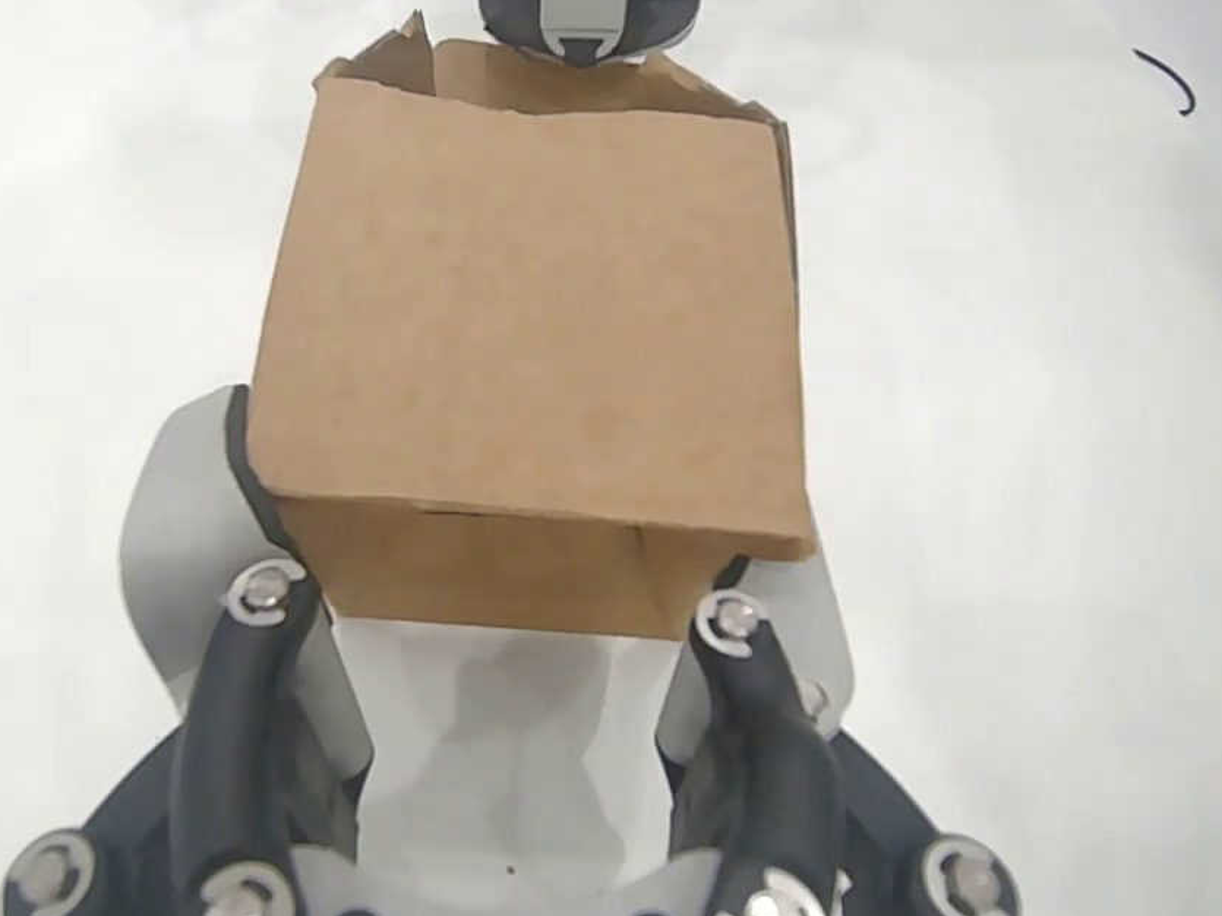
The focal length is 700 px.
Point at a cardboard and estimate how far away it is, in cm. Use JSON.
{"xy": [524, 401], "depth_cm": 9.9}
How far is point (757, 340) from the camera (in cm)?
10.6
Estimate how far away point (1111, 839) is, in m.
0.146
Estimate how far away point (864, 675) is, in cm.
15.9
